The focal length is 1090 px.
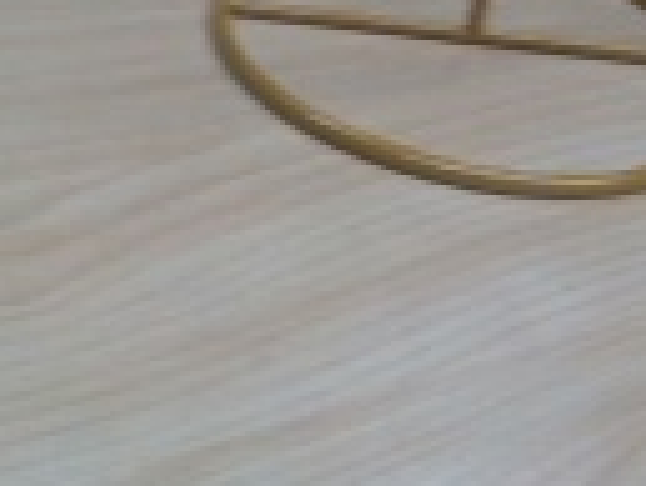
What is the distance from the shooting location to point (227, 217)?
0.825 feet

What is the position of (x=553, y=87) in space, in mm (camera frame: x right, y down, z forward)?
(67, -46, 321)

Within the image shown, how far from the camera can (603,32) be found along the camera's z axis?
35.4 centimetres

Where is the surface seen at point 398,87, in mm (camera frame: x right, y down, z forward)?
(21, -44, 308)

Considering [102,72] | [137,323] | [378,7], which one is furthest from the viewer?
[378,7]

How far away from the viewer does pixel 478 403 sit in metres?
0.216

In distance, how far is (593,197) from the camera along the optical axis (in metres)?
0.278

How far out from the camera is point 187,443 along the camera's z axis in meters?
0.197

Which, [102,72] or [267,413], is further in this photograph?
[102,72]

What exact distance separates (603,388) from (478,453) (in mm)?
34

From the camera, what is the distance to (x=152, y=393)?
0.206 m

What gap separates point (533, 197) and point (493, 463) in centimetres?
9.0

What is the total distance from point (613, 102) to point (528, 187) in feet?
0.203

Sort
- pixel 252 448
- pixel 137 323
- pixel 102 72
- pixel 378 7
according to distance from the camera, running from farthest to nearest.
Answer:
pixel 378 7 → pixel 102 72 → pixel 137 323 → pixel 252 448

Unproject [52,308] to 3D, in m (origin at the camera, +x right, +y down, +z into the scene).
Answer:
(-0.055, 0.013, 0.220)

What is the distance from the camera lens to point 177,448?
196 millimetres

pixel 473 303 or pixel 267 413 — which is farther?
pixel 473 303

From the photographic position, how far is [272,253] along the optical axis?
0.797 feet

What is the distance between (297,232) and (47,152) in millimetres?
66

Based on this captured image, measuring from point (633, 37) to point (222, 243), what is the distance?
0.178m

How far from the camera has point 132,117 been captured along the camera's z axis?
0.915 ft

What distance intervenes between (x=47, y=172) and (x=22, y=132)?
19mm
